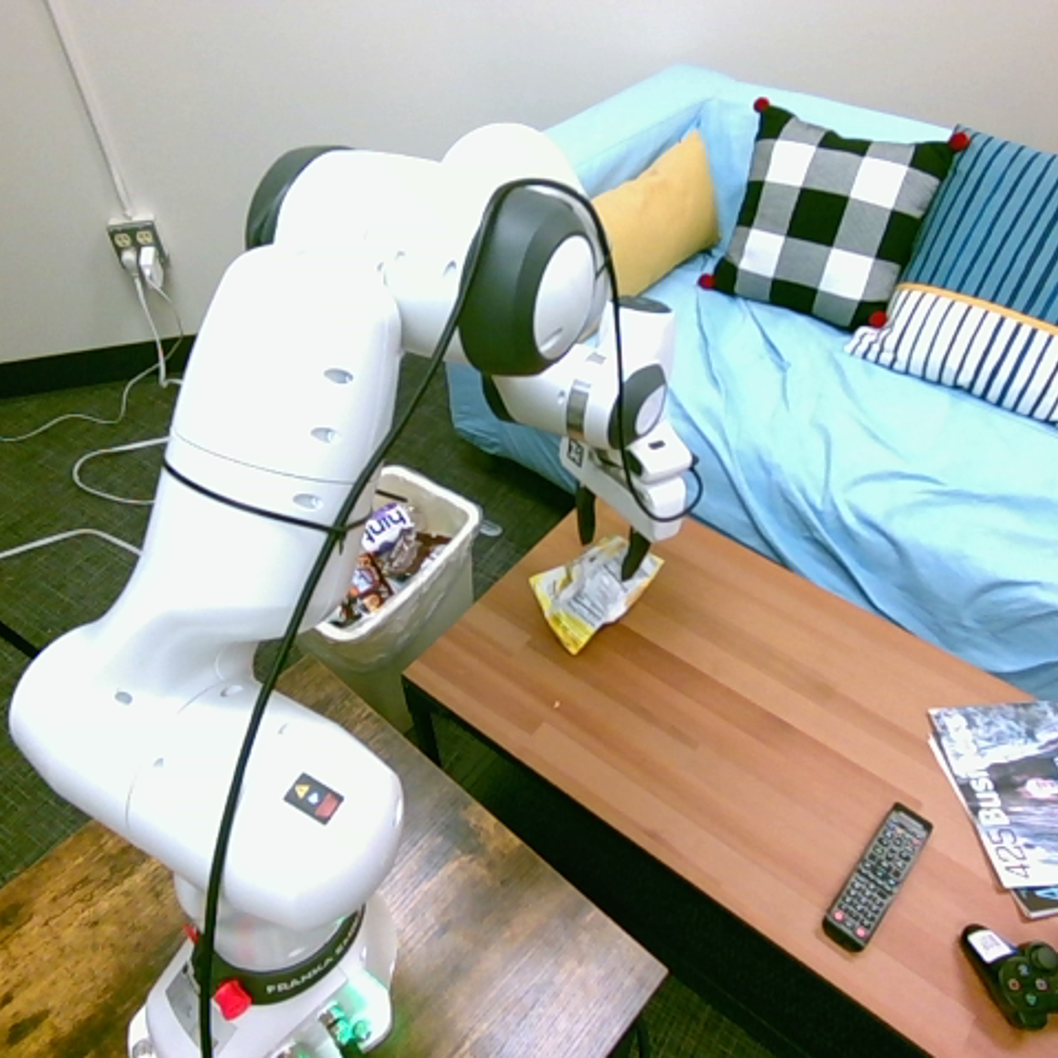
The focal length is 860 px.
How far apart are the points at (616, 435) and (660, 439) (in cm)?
12.6
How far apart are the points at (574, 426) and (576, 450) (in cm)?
20.7
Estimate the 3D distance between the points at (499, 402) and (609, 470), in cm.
19.5
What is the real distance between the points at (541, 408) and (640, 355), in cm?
11.2
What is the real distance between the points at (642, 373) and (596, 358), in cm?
4.9
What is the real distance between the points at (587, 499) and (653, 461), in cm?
17.2
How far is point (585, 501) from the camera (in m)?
1.09
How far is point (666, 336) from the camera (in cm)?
89.1
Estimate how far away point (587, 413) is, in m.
0.84
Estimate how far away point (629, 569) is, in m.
1.05
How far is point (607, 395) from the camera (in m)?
0.83
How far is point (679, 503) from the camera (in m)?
0.96
